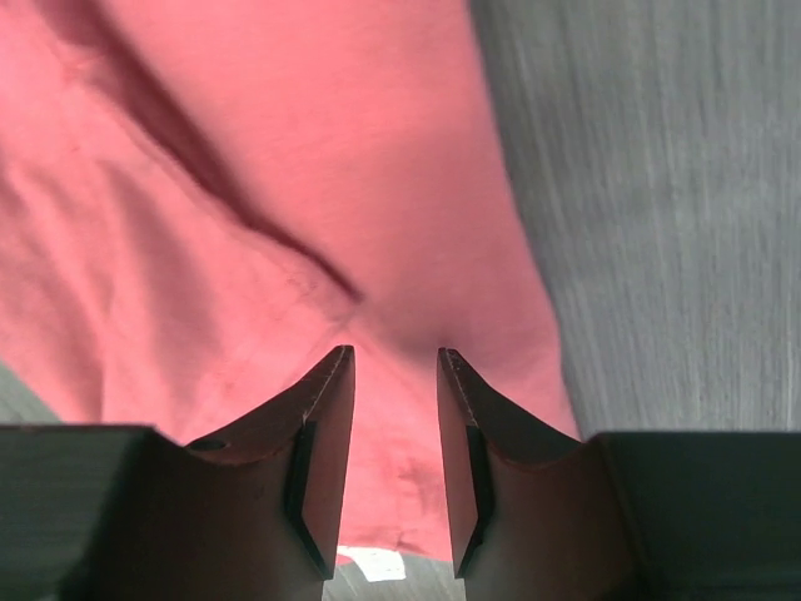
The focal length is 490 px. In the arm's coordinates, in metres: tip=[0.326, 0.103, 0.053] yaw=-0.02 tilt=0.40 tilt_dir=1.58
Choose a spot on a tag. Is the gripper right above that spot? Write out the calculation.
Tag: at (379, 564)
Where the gripper would land: (395, 324)
Gap right in the image ≈ -0.008 m
Gap up in the image ≈ -0.146 m
Image right, in the arm's axes = (cos(yaw), sin(yaw)) = (cos(-0.02), sin(-0.02)) = (1.000, -0.020)
Image up, in the arm's axes = (-sin(yaw), cos(yaw)) = (0.020, 1.000)
Move = gap right * image right + gap up * image up = -0.008 * (1.000, -0.020) + (-0.146) * (0.020, 1.000) = (-0.011, -0.146) m
New position = tip + move = (0.326, 0.103) + (-0.011, -0.146) = (0.315, -0.043) m
Length of the move = sqrt((-0.011)^2 + (-0.146)^2) = 0.146 m
Lined up (within 0.02 m)? 0.146 >= 0.02, so no
